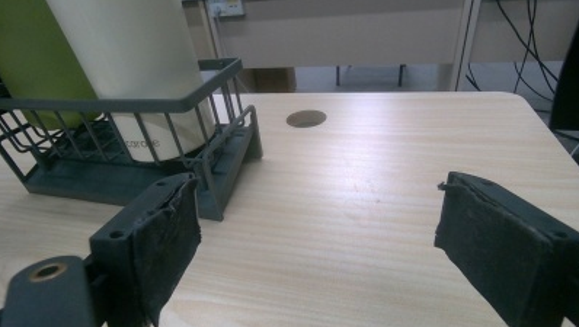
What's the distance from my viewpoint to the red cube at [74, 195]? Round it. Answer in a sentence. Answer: This image doesn't seem to have a red cube in it.
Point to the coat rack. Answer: I can't tell, because I don't see any coat rack.
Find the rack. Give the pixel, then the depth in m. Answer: [130, 173], 0.29 m
